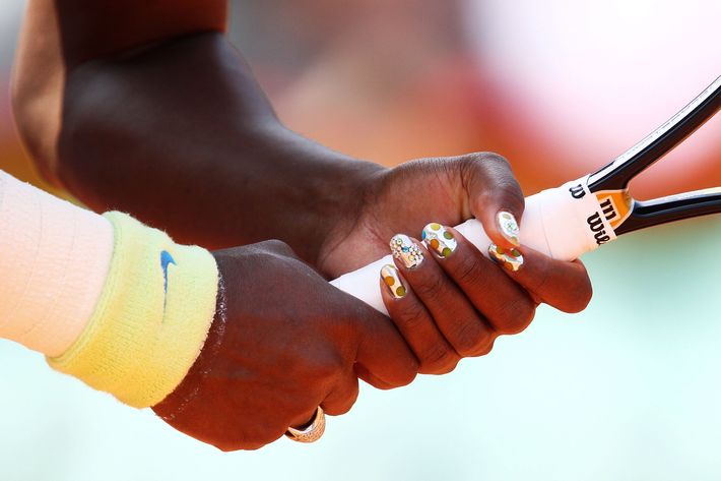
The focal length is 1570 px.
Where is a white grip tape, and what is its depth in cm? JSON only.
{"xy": [540, 231], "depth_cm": 79.4}
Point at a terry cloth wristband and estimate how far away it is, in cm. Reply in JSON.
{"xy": [145, 317], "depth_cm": 71.6}
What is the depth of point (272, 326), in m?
0.760
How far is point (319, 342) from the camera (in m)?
0.774
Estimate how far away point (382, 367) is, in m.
0.810
